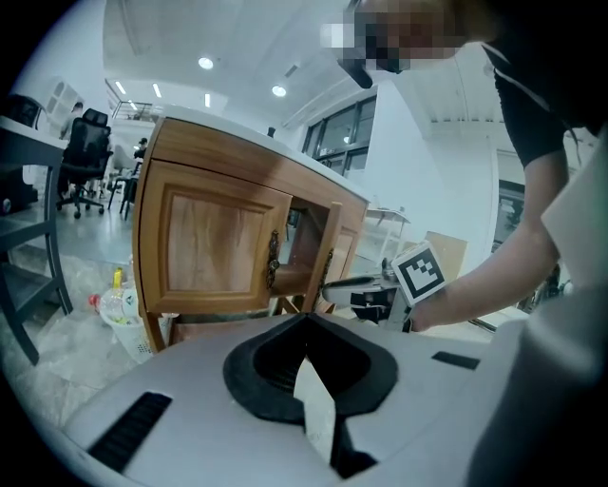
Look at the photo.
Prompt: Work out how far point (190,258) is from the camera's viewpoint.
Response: The camera is 22.5 cm from point (190,258).

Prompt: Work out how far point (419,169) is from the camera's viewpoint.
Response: The camera is 191.5 cm from point (419,169).

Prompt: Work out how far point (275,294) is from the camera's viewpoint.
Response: The camera is 37.4 cm from point (275,294).

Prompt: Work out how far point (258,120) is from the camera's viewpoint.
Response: The camera is 464.5 cm from point (258,120).

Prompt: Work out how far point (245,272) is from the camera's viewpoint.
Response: The camera is 29.3 cm from point (245,272).

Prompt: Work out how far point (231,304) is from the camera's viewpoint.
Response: The camera is 28.4 cm from point (231,304).

